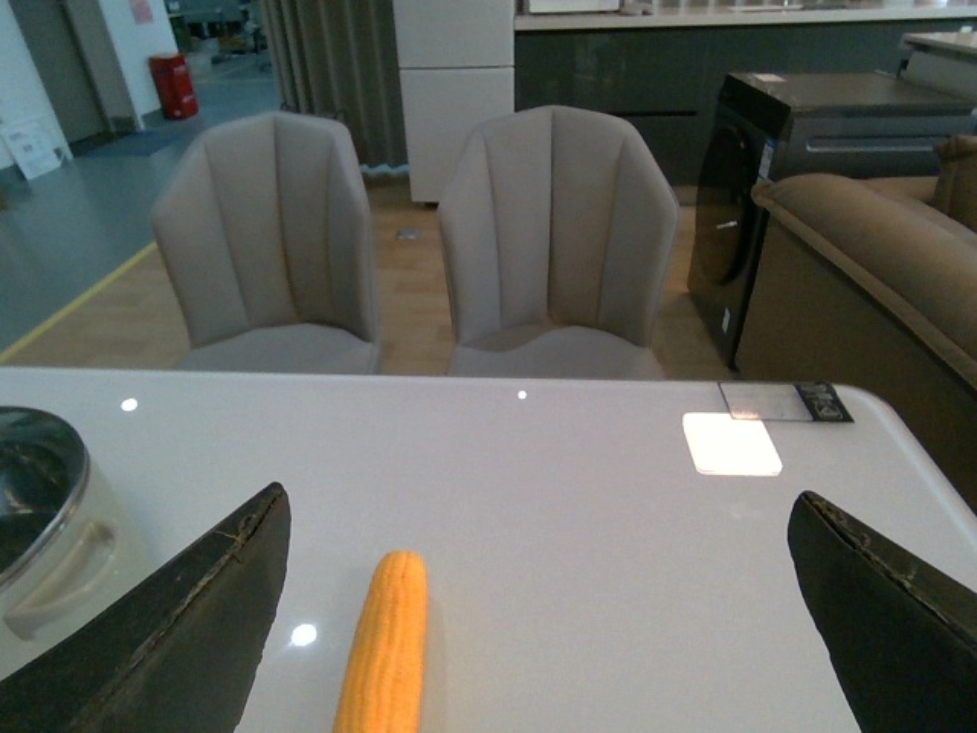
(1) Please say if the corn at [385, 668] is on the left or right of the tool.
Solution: Left, no doubt.
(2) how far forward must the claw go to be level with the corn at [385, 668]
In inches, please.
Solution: Something like 6.1in.
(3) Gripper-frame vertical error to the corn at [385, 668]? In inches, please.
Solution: Move 10.8in down.
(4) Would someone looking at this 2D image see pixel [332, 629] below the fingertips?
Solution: Yes.
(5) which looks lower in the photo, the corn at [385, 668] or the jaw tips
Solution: In the photo, the corn at [385, 668] appears lower than the jaw tips.
